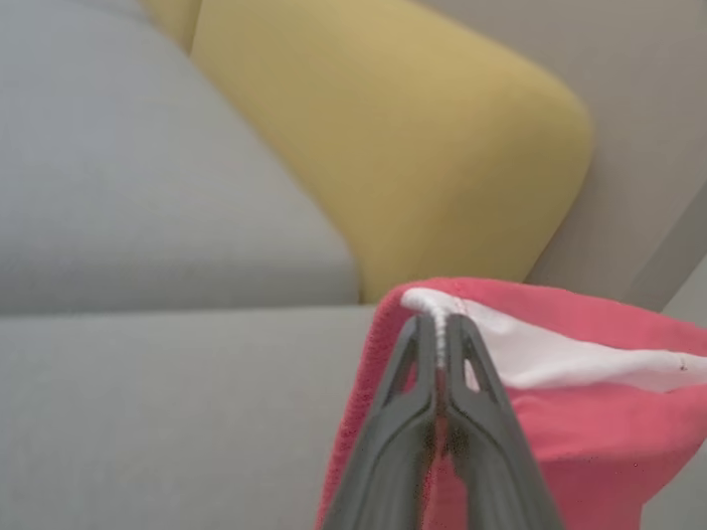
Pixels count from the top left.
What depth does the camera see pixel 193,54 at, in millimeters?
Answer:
Depth: 1446 millimeters.
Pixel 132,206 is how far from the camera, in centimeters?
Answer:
Its depth is about 60.3 centimeters.
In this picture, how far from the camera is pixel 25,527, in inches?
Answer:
10.3 inches or so.
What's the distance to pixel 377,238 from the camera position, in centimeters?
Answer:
Depth: 77.0 centimeters.
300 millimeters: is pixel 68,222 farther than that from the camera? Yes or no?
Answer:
yes
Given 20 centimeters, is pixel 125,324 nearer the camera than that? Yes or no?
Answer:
no
